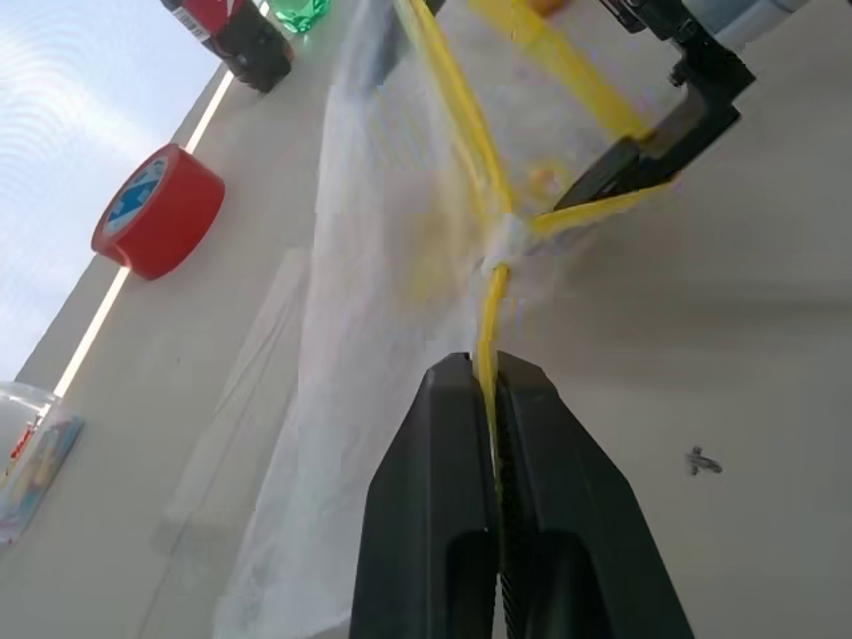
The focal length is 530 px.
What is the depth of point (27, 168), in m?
0.664
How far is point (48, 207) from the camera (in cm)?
68.3
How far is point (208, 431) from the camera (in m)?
0.268
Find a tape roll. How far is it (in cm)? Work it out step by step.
Pixel: (164, 209)
Edge pixels: (122, 264), (199, 162)
Span in the image = sqrt((199 - 122)**2 + (264 - 162)**2) = 128 px
Physical span ~ 10.1 cm
Depth = focal length * physical span / span in the image = 530 * 10.1 / 128 = 41.8 cm
